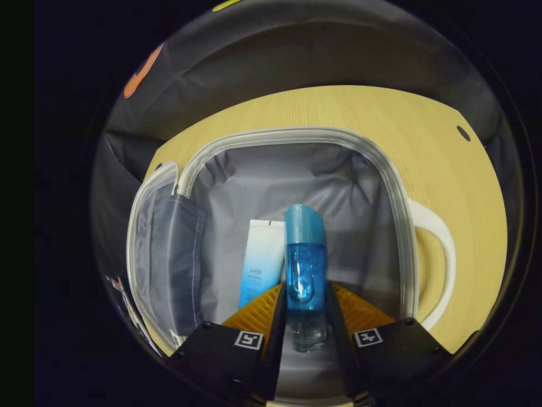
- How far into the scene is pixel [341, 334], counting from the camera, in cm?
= 6.3
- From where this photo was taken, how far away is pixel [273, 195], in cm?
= 22.6
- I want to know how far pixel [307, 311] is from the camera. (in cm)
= 11.5
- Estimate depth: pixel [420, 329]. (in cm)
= 4.3
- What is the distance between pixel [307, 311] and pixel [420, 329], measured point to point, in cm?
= 8.7
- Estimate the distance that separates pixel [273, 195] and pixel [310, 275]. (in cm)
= 12.2
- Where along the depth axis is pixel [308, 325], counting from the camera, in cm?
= 11.4
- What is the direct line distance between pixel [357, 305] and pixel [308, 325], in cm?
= 5.2
